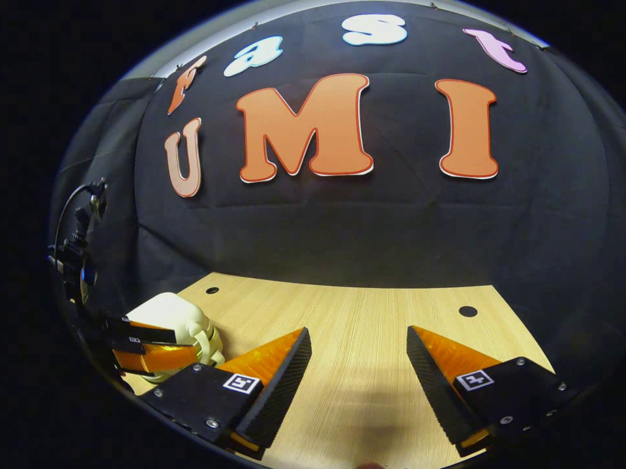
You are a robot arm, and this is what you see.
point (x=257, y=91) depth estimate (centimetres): 47
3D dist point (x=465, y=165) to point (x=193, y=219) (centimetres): 95
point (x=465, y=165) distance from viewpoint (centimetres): 37
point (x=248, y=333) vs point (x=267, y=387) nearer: point (x=267, y=387)
